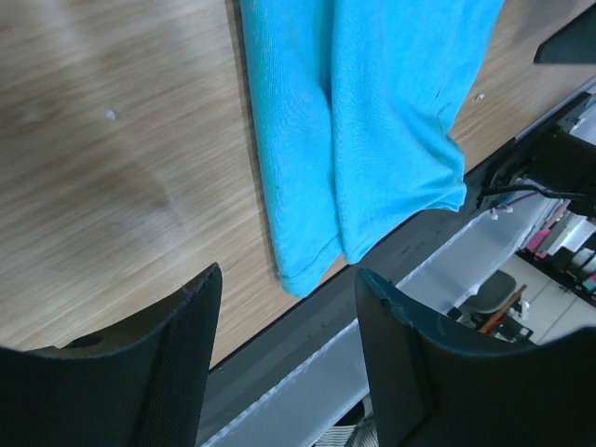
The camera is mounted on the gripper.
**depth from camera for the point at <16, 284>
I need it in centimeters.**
12.5 centimeters.

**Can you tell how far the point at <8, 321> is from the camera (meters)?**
0.132 meters.

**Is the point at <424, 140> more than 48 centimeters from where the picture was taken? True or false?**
False.

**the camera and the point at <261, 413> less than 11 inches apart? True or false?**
False.

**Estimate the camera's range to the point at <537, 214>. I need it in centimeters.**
79.3 centimeters.

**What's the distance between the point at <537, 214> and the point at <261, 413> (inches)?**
28.9 inches.

